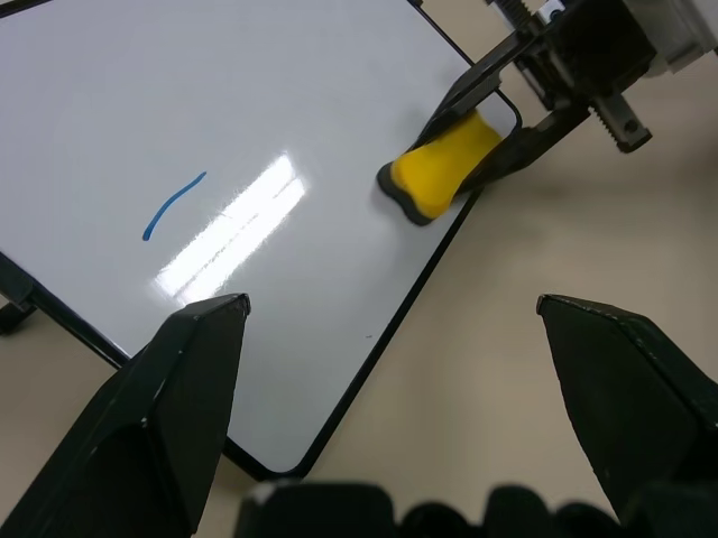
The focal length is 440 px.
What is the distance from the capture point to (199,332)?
74 mm

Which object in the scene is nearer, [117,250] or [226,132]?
[117,250]

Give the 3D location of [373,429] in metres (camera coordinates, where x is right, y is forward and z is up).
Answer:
(0.005, 0.171, -0.062)

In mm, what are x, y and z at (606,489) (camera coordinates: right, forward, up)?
(43, 76, -38)

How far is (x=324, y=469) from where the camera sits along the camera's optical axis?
0.534ft

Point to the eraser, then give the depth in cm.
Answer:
(440, 165), 22.1 cm

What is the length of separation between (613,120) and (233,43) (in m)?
0.175

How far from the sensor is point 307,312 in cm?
17.5

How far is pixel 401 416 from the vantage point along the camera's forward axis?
0.175m

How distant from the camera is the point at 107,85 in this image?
0.170 meters

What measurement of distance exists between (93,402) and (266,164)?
0.474 feet

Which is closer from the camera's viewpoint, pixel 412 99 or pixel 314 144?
pixel 314 144

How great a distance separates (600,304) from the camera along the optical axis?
0.287ft

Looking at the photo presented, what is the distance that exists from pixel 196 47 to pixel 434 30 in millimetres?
168

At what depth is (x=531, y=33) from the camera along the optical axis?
19.6 centimetres

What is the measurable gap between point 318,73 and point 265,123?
0.049m

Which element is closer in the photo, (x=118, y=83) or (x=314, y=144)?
(x=118, y=83)

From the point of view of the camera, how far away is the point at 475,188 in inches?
9.00

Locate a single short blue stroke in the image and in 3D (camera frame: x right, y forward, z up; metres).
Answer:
(169,202), at (-0.071, 0.166, 0.026)

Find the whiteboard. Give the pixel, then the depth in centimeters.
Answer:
[136,101], 17.3 centimeters
